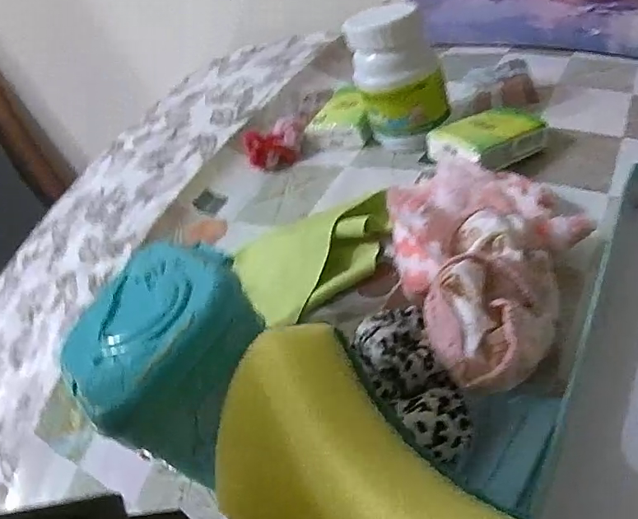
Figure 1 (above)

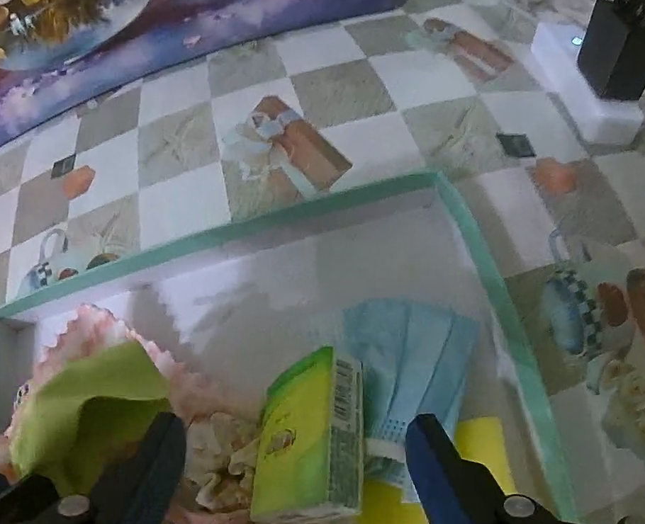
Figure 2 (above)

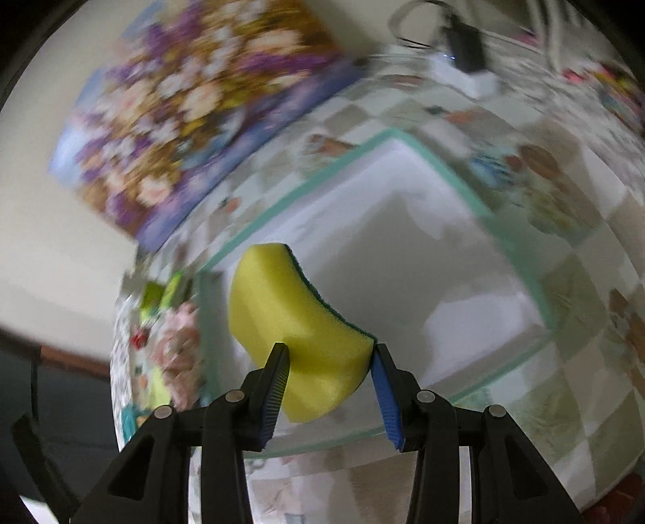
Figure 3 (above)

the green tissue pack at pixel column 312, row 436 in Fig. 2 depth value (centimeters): 14.8
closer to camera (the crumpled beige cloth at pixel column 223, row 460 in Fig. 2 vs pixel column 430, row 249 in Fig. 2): crumpled beige cloth at pixel column 223, row 460 in Fig. 2
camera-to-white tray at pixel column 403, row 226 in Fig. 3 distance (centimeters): 20.2
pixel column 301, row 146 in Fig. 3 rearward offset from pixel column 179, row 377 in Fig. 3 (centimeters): 9.5
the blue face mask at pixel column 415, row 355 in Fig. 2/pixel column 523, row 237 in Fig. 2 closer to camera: blue face mask at pixel column 415, row 355 in Fig. 2
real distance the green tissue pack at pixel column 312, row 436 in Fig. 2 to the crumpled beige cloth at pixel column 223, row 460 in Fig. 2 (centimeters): 4.7
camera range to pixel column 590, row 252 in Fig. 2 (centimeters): 22.6
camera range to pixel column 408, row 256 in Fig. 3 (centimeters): 19.2
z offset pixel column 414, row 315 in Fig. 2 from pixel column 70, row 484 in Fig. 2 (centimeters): 6.5
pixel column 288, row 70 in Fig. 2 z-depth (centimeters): 32.2
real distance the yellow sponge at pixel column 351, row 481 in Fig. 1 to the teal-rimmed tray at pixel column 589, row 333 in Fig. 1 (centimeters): 12.6
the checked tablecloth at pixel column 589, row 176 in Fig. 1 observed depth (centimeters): 28.4
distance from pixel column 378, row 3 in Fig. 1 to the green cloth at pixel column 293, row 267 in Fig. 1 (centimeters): 45.7
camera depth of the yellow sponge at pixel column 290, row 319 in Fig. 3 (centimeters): 11.9
